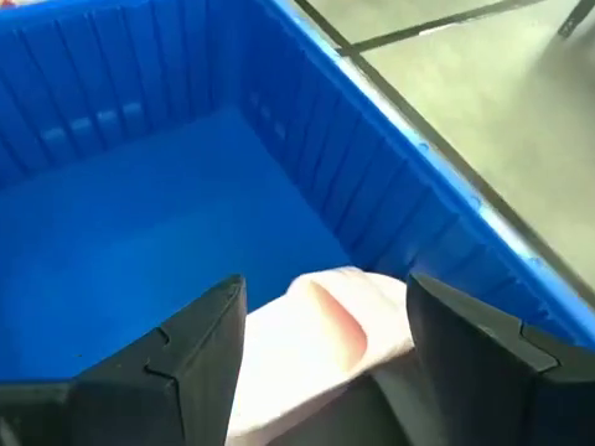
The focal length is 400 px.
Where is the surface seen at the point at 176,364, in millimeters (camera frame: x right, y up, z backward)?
(-18, -21, -60)

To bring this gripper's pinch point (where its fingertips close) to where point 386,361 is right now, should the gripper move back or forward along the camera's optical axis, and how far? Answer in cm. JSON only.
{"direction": "forward", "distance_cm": 23.3}

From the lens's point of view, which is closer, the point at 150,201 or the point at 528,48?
the point at 150,201

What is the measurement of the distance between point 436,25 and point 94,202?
223.7 centimetres

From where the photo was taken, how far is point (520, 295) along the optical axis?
1.028ft

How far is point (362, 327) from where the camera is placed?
1.135ft

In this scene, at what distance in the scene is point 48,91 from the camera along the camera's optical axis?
0.422 meters

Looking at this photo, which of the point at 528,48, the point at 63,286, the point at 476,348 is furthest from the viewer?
the point at 528,48

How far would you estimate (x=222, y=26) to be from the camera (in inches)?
18.75

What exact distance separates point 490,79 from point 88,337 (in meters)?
2.149

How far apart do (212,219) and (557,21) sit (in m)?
2.750

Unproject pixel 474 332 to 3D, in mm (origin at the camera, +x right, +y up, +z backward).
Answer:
(33, -20, -75)

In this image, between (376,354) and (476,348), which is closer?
(476,348)

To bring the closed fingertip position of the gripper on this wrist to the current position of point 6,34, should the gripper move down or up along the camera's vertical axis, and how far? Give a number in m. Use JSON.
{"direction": "up", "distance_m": 0.189}

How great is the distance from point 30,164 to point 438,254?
1.543ft

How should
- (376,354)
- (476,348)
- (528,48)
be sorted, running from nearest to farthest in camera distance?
(476,348) < (376,354) < (528,48)

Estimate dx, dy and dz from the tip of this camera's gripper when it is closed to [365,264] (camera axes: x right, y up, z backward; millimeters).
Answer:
(71, -32, -385)

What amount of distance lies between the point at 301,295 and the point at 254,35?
0.310m

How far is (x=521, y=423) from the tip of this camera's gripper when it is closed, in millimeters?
53

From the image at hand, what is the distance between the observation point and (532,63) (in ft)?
6.980

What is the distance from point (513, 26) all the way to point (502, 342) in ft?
9.064

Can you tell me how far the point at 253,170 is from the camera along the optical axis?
567 mm

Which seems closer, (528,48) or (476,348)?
(476,348)

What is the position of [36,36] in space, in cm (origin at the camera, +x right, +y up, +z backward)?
(-24.5, 17.5, -37.8)

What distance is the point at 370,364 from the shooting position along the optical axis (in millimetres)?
329

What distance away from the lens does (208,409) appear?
0.072 m

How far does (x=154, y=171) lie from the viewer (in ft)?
1.779
